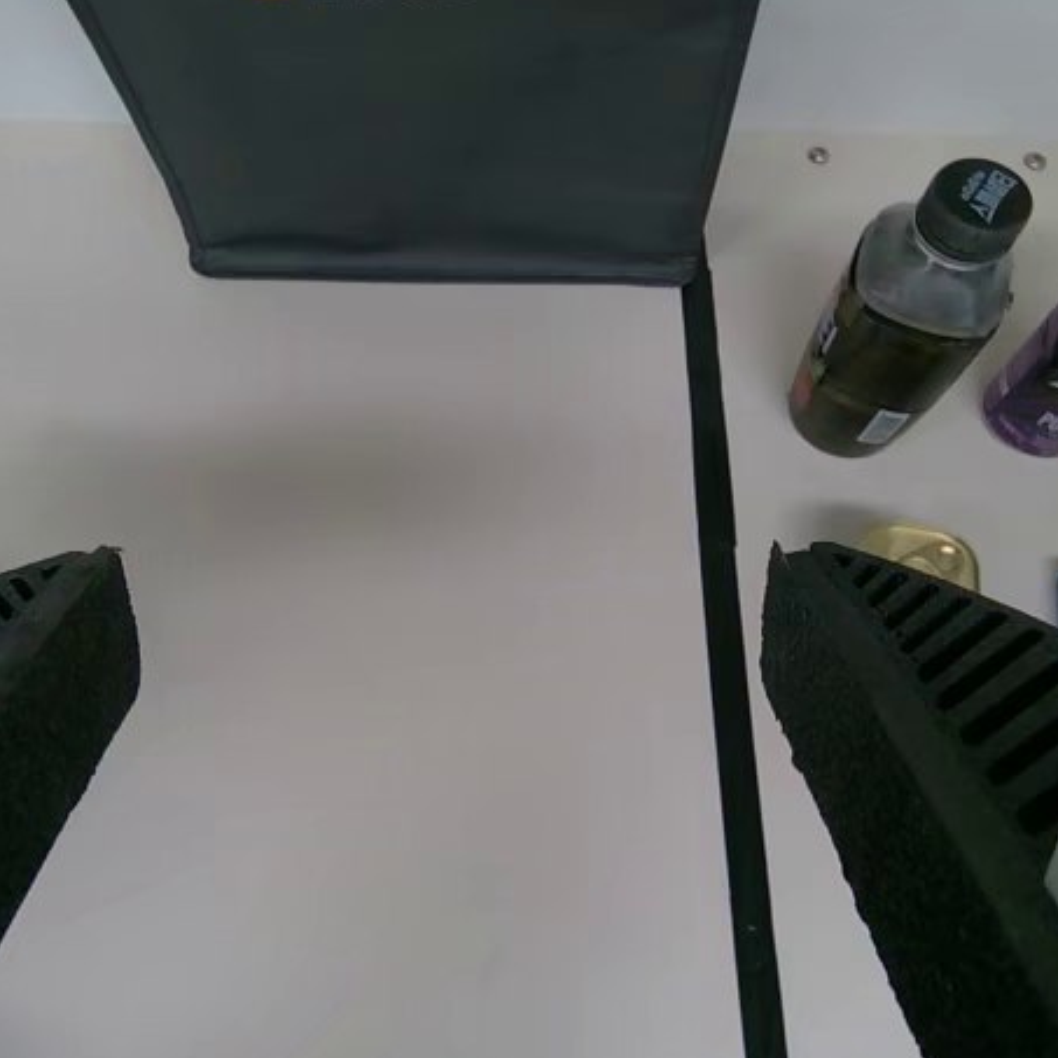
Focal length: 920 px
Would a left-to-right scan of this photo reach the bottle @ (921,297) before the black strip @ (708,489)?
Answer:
No.
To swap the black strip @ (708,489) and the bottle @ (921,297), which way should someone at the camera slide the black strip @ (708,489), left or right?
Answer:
Right.
